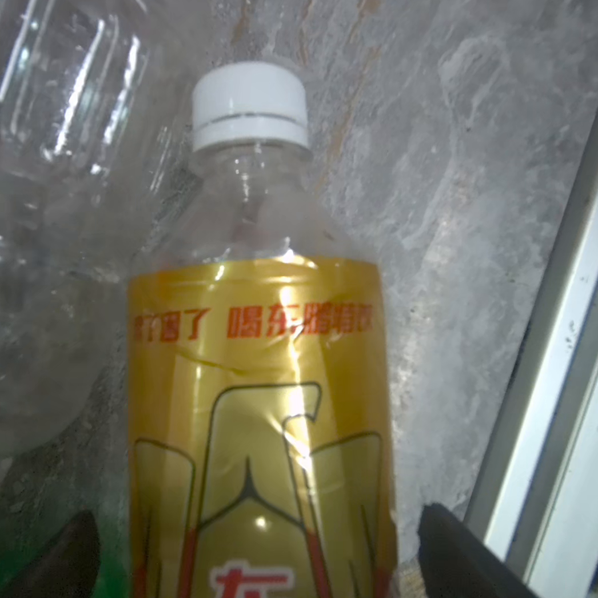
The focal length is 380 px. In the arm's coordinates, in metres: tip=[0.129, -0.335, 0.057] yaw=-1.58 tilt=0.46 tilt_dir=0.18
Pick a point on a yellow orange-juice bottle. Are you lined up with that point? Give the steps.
Yellow orange-juice bottle: at (264, 502)
Where the gripper would land: (255, 533)
Offset right in the image ≈ 0.004 m
Offset up in the image ≈ 0.019 m
Image right, in the arm's axes = (cos(yaw), sin(yaw)) = (cos(-1.58), sin(-1.58)) = (-0.009, -1.000)
Image up, in the arm's axes = (-sin(yaw), cos(yaw)) = (1.000, -0.009)
Move = offset right × image right + offset up × image up = 0.004 × (-0.009, -1.000) + 0.019 × (1.000, -0.009) = (0.019, -0.004) m
Goal = tip + move = (0.129, -0.335) + (0.019, -0.004) = (0.148, -0.339) m
Length of the move = √(0.019² + (-0.004)²) = 0.019 m
Lined up (within 0.02 m)? 0.019 < 0.02, so yes
